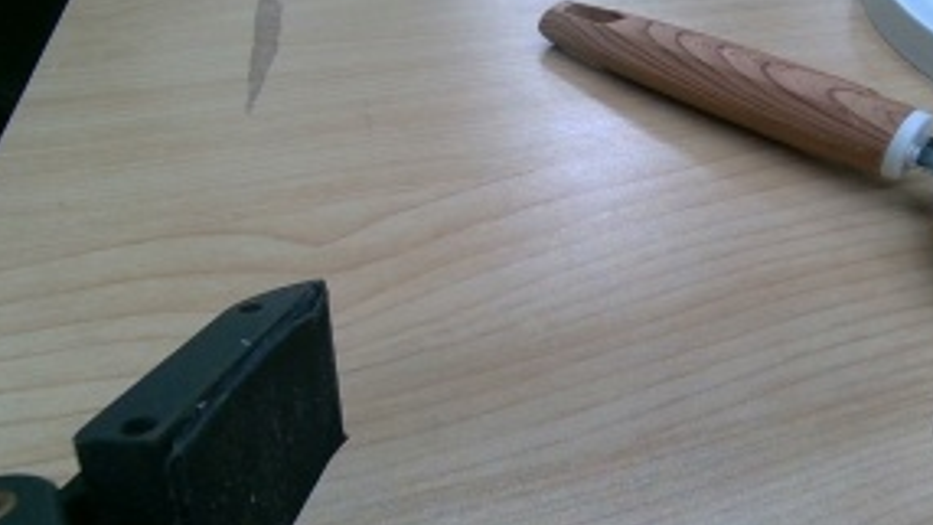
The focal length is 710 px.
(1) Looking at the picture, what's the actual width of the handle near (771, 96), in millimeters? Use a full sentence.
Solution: Edge to edge, the handle near (771, 96) spans 20 millimeters.
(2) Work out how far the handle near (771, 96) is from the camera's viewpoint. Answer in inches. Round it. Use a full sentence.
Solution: From the lens, the handle near (771, 96) is about 7 inches away.
